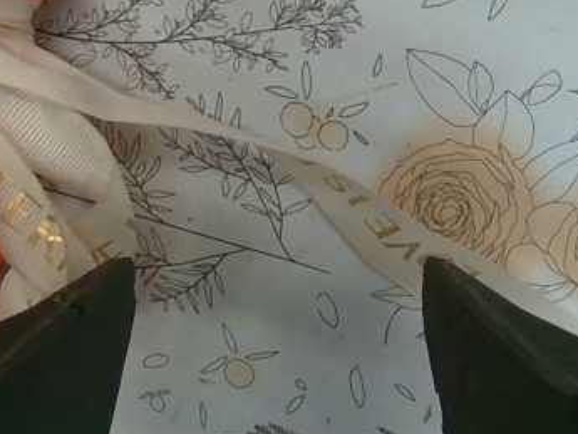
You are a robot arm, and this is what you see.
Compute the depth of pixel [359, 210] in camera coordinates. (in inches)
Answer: It's about 7.1 in away.
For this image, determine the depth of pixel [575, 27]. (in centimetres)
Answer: Estimated at 16.1 cm.
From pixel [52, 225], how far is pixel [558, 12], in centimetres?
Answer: The distance is about 13.2 cm.
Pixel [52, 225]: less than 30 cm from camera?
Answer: yep
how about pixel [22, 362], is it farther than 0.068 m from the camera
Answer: yep
